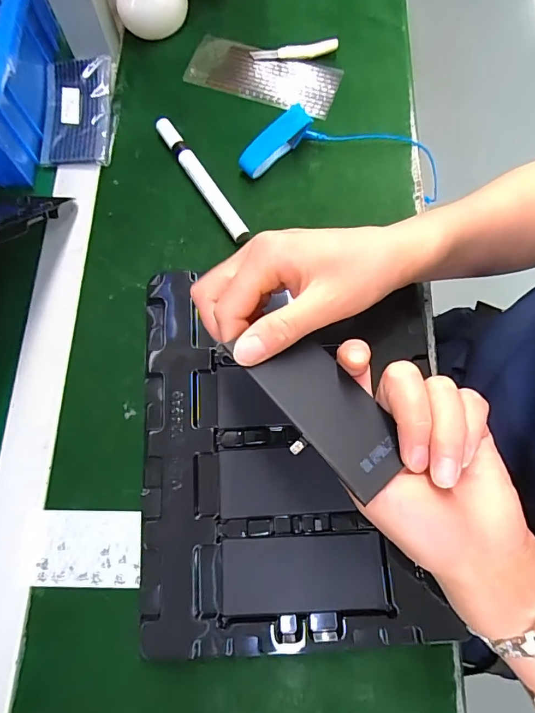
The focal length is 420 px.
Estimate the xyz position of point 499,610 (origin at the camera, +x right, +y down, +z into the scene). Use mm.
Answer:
(117, 128, 213)

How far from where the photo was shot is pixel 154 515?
0.300 meters

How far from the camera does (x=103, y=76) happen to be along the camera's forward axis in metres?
0.401

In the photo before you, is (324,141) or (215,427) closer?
(215,427)

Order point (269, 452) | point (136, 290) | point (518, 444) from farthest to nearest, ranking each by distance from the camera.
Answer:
point (136, 290)
point (269, 452)
point (518, 444)

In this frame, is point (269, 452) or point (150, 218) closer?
point (269, 452)

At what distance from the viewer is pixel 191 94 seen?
0.414m

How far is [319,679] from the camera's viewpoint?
284 millimetres

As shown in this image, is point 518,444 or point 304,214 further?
point 304,214

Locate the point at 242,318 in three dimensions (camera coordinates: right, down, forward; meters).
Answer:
(-0.014, -0.021, 0.234)

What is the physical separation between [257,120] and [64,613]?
1.441 ft

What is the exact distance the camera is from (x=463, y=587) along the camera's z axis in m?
0.207

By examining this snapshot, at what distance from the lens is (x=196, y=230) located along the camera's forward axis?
1.241 feet

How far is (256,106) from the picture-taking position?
0.413 metres

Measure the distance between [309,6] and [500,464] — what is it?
49.4 centimetres

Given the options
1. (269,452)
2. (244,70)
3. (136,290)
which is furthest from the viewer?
(244,70)

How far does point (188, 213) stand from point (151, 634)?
0.328 meters

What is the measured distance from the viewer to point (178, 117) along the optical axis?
1.322 feet

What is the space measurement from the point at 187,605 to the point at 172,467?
8.9 cm

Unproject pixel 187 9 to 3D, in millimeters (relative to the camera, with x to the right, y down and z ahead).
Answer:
(-81, -352, 425)

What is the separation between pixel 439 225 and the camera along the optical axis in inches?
10.24

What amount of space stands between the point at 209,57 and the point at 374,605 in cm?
51.5

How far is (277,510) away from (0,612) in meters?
0.207
